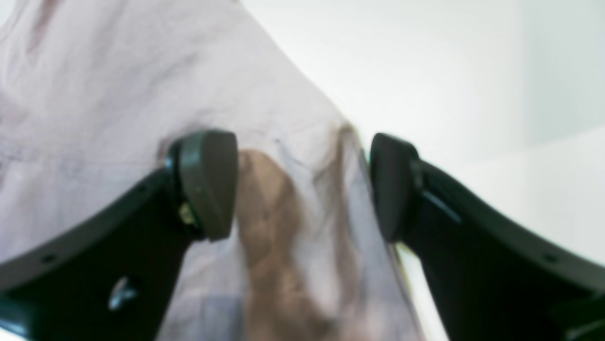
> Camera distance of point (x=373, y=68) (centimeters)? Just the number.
12.3
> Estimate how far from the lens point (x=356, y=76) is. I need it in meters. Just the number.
0.123
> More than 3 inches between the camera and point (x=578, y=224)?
Yes
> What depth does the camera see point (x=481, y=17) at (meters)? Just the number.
0.123
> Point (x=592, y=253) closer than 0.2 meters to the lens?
Yes
